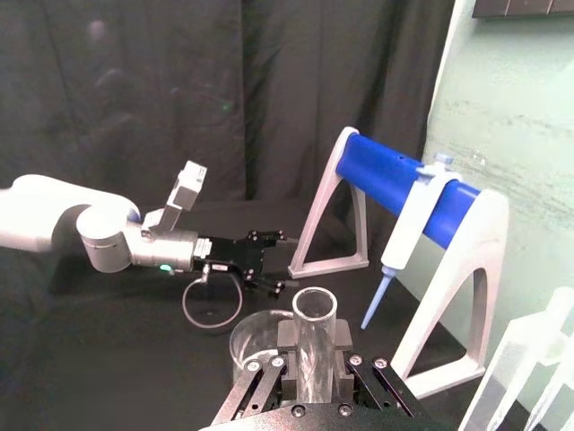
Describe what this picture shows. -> A gripper holds a clear tube in front of a dark curtain, with a white robot arm on the left and a pipette hanging from a blue and white stand on the right.
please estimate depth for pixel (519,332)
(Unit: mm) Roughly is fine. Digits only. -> 303
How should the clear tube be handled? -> Gently, keeping it upright.
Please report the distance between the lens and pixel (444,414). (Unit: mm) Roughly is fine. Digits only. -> 425
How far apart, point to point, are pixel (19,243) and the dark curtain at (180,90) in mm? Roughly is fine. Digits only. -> 476
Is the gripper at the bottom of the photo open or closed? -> It is closed around a clear cylindrical container.
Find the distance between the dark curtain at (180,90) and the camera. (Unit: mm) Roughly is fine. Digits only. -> 789
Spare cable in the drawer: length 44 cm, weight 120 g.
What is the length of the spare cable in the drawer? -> 44 cm
